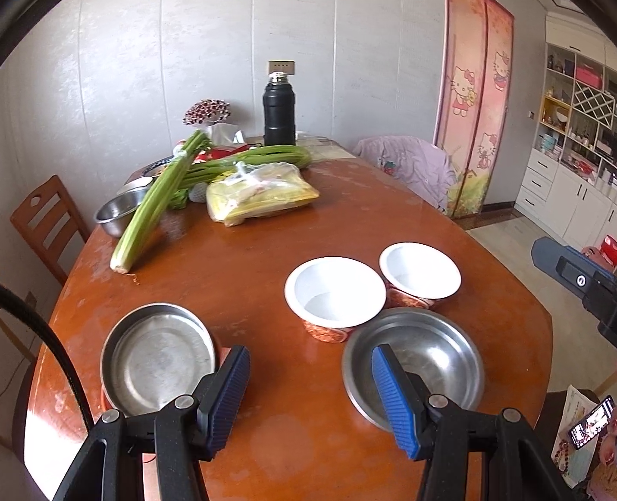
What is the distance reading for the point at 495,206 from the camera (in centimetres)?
222.3

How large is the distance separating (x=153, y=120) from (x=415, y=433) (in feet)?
4.154

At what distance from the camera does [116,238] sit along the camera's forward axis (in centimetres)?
48.7

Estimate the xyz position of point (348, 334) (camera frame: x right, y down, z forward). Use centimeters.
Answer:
(4.3, 9.0, 27.2)

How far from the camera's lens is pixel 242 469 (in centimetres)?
16.9

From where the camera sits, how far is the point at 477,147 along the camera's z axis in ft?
5.469

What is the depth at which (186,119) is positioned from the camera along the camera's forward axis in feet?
2.944

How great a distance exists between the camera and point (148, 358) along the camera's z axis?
0.231 metres

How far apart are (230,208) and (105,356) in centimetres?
31.8

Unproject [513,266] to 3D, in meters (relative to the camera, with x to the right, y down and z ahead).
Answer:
(1.547, 0.073, 1.567)

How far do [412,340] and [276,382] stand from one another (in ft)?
0.515

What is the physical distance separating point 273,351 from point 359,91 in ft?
4.382

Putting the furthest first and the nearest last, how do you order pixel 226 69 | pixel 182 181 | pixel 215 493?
pixel 226 69 > pixel 182 181 > pixel 215 493

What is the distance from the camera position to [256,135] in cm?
114.0

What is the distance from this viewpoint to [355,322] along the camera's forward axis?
242 millimetres

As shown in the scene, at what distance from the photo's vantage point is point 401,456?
0.574 ft

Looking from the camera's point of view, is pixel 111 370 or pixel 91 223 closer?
pixel 111 370

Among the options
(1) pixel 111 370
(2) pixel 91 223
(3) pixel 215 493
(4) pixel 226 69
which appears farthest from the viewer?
(2) pixel 91 223

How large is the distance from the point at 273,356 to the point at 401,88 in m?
1.517

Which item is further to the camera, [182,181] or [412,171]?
[412,171]

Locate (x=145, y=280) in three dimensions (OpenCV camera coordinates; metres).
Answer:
(-0.266, 0.042, 0.373)

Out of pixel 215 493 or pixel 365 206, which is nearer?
pixel 215 493

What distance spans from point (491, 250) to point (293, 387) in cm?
207.5
